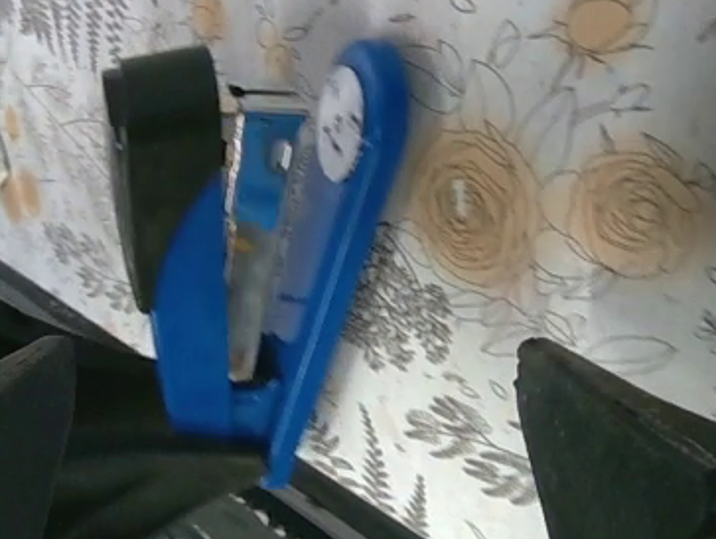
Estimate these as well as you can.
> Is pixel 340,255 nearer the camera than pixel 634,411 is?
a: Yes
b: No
b
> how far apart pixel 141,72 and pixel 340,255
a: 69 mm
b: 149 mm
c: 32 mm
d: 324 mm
a
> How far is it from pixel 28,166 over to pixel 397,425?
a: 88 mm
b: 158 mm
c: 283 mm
c
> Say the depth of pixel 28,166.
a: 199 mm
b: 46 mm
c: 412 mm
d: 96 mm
c
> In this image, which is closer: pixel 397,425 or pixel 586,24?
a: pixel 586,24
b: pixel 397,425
a
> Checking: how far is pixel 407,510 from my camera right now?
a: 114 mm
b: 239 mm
b
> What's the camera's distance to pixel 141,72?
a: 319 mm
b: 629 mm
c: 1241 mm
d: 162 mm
d
